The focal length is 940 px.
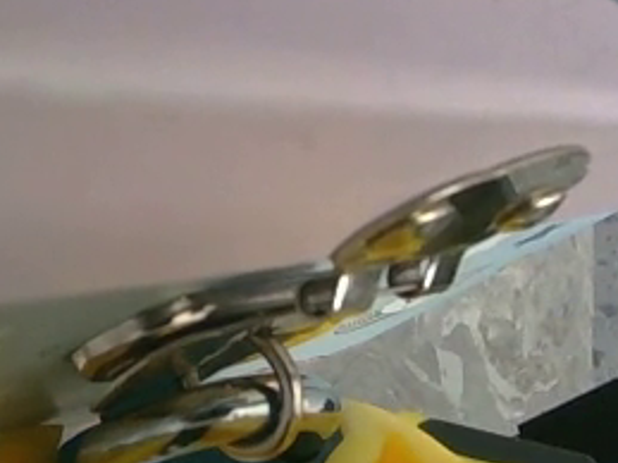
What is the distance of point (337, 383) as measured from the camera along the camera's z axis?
32.9cm

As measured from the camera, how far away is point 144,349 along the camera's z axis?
0.072 metres

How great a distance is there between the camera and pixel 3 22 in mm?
34

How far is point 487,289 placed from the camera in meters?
0.458

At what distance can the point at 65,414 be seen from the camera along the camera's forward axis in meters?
0.092

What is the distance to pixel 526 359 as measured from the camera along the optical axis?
0.514m

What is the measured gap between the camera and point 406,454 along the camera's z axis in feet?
0.282

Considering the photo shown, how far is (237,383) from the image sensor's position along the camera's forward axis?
0.076m
